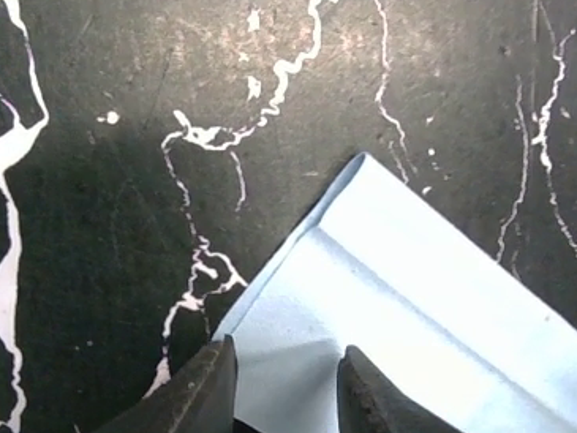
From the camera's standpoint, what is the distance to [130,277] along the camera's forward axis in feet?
0.466

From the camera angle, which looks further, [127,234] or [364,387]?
[127,234]

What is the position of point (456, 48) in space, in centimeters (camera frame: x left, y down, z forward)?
(-4.0, -4.0, 15.1)

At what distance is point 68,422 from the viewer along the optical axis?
0.469 ft

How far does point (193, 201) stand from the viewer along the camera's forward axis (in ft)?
0.469

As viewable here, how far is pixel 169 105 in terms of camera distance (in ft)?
0.457

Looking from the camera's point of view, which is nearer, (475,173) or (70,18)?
(70,18)

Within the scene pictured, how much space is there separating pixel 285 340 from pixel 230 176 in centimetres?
4.2

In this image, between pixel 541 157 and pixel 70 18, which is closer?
pixel 70 18

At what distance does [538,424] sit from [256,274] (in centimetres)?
9.0

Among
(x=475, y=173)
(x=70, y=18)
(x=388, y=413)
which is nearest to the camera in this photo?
(x=388, y=413)

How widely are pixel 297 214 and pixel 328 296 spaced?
2.1 cm

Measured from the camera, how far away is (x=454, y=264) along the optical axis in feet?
0.509

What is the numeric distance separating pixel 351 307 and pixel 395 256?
1.6 cm

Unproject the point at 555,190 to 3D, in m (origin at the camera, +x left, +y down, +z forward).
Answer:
(-0.069, -0.007, 0.161)

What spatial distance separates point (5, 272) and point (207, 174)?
0.050m

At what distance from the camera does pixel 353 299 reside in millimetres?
152

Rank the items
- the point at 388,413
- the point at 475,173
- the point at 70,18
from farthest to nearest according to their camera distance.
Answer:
the point at 475,173, the point at 70,18, the point at 388,413

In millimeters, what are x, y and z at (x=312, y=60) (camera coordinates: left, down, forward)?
(-5, -35, 144)

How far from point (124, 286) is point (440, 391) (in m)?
0.085

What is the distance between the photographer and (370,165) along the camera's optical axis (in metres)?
0.148

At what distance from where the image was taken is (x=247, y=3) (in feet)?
0.459

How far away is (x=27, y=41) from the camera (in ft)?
0.433
